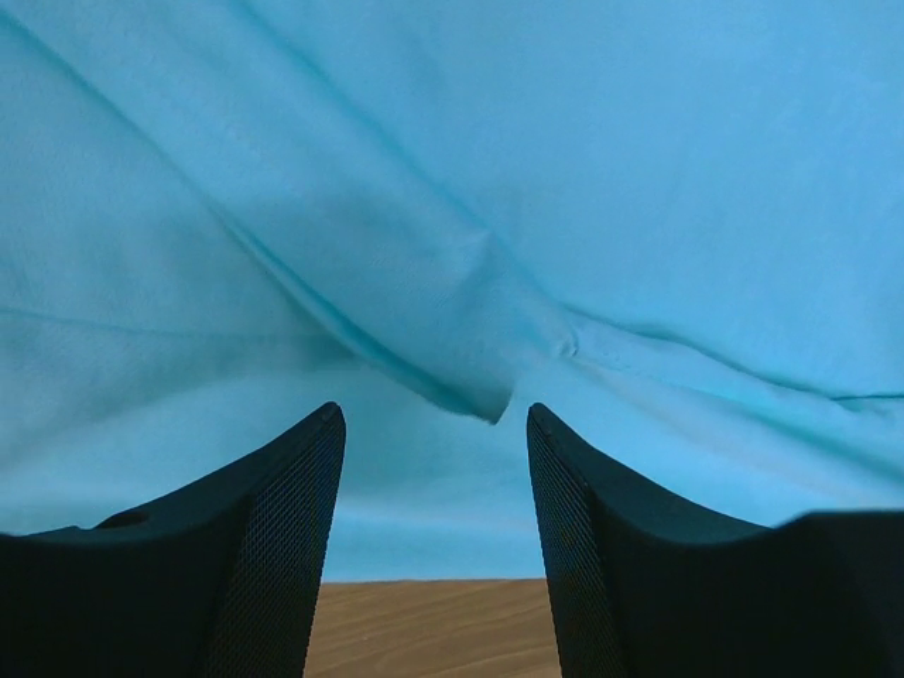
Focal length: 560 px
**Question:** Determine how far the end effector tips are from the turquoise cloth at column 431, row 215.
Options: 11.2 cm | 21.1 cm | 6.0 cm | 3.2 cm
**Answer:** 6.0 cm

